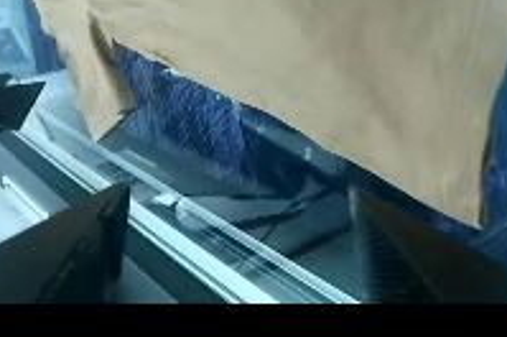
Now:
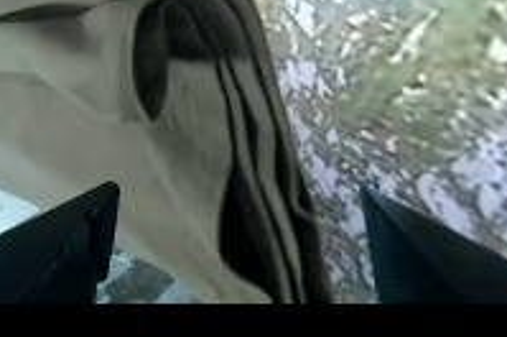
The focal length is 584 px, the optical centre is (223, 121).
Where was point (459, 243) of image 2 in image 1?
on the gripper
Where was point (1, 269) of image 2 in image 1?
on the gripper
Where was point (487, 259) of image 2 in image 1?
on the gripper
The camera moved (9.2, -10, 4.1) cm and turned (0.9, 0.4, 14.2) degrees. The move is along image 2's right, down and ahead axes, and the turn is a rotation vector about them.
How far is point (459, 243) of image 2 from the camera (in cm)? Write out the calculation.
In image 1: it moves with the camera, so can't triangulate
Depth by eye: about 12.5 cm
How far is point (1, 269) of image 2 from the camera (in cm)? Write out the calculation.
In image 1: it moves with the camera, so can't triangulate
Depth by eye: about 10.9 cm
